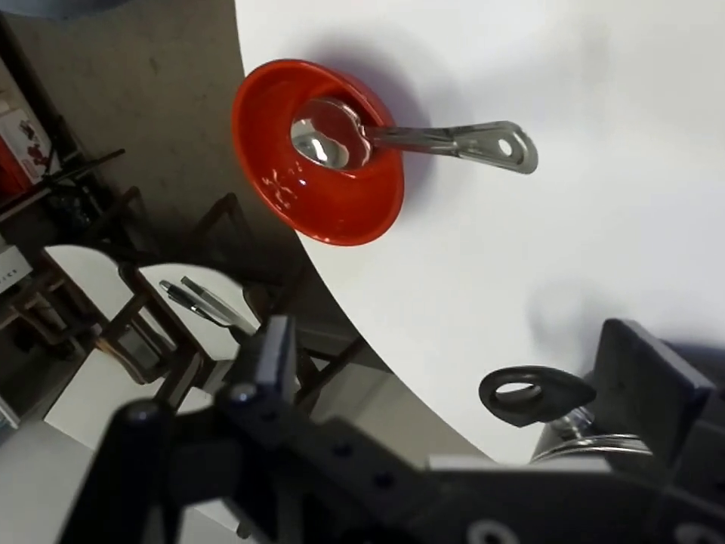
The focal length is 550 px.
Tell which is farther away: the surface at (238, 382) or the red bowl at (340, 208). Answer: The red bowl at (340, 208) sits farther back.
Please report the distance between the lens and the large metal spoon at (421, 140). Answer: Roughly 0.34 meters.
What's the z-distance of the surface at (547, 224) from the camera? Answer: That's 0.44 meters.
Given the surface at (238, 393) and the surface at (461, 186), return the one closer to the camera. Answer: The surface at (238, 393) sits closer.
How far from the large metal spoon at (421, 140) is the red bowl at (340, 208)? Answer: roughly 0.17 meters
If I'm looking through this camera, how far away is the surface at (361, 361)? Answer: It's 1.91 meters away.
